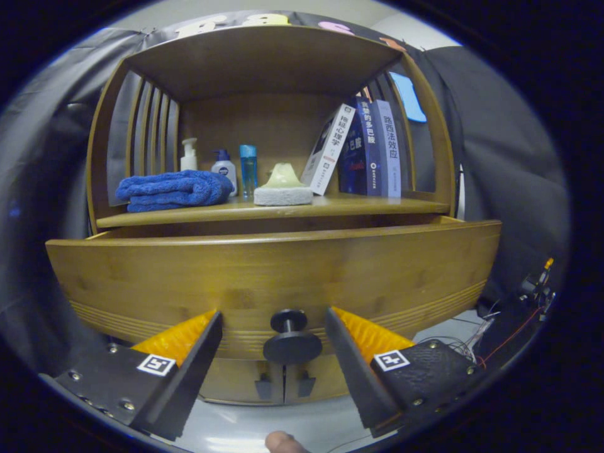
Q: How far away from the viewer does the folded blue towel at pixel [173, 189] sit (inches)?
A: about 9.7in
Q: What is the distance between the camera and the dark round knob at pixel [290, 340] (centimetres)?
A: about 11.2cm
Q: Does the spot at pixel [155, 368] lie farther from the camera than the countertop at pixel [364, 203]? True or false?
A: false
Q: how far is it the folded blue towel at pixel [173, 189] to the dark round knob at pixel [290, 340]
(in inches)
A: about 10.3in
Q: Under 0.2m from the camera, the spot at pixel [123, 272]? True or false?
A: true
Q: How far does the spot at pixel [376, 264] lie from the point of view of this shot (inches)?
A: about 5.8in
